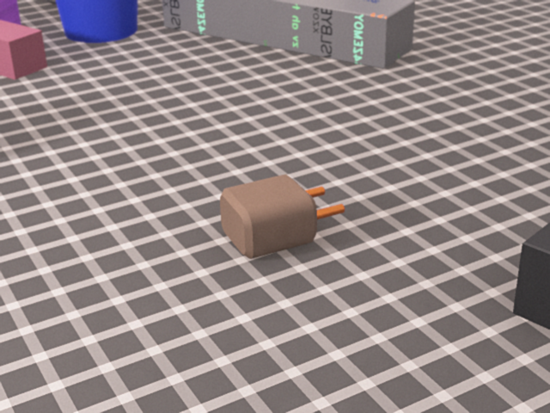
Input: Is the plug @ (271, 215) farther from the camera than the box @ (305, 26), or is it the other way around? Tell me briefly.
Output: The farther one is the box.
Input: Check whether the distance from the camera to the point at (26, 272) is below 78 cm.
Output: Yes
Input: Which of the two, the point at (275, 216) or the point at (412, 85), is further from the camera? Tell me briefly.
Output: Probably the point at (412, 85).
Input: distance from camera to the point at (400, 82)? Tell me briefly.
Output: About 56.4 cm from the camera.
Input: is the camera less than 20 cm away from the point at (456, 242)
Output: No
